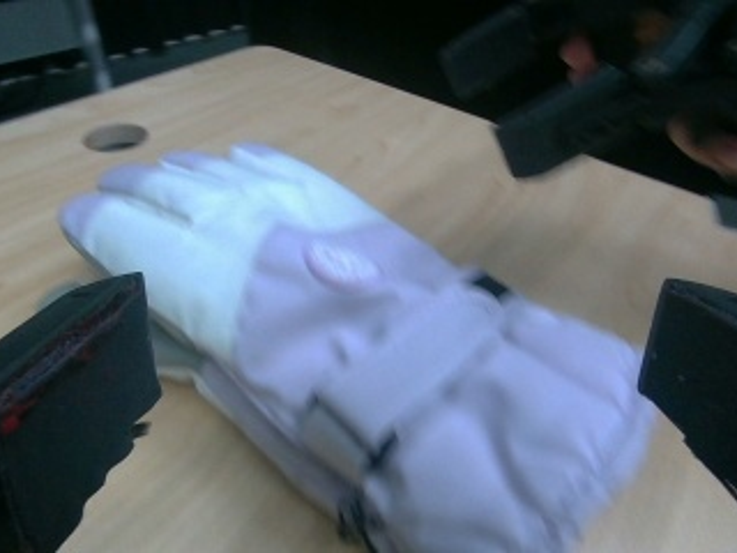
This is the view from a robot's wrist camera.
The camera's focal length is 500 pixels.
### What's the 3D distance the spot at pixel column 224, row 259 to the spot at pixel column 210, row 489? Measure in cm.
approx. 9.2 centimeters

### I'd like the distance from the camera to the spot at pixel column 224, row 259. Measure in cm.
approx. 18.6 centimeters

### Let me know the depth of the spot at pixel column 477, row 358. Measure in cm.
approx. 16.8 centimeters

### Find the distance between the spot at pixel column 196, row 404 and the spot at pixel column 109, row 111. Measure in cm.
approx. 32.9 centimeters

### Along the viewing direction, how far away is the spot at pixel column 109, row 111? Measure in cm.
approx. 43.3 centimeters

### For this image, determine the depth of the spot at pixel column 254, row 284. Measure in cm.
approx. 18.0 centimeters

